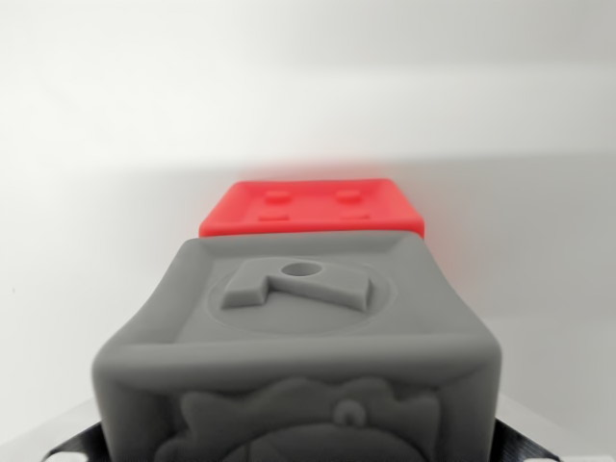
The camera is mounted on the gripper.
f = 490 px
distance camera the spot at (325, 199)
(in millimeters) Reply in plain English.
By my estimate, the spot at (325, 199) is 143 mm from the camera.

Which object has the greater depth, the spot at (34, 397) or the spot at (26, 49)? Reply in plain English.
Of the pair the spot at (34, 397) and the spot at (26, 49), the one farther out is the spot at (34, 397).

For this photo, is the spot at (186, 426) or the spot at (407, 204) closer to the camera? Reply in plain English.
In the depth comparison of the spot at (186, 426) and the spot at (407, 204), the closer one is the spot at (186, 426).

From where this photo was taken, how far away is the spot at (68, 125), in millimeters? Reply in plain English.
The spot at (68, 125) is at a depth of 158 mm.

